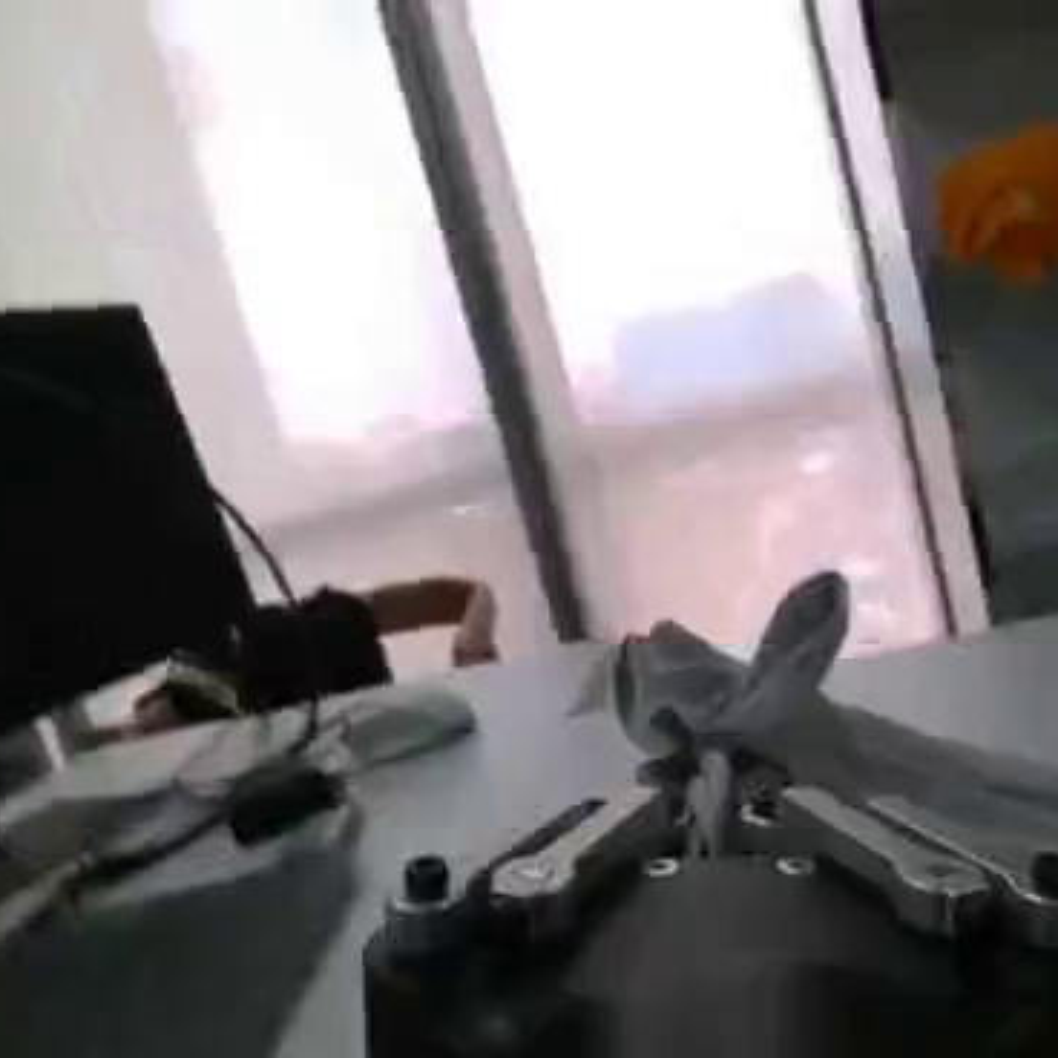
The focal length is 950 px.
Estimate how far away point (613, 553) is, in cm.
185.7
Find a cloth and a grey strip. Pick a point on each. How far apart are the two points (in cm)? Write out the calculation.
Cloth: pixel (1024, 194), depth ~ 103.9 cm
Grey strip: pixel (435, 116), depth ~ 175.7 cm
Offset across the image ~ 91.0 cm
Depth offset = 175.7 - 103.9 = 71.8 cm
Distance = sqrt(offset across the image**2 + depth offset**2) = sqrt(91.0**2 + 71.8**2) = 115.9 cm
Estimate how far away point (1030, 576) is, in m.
1.464
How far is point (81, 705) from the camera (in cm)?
214.3
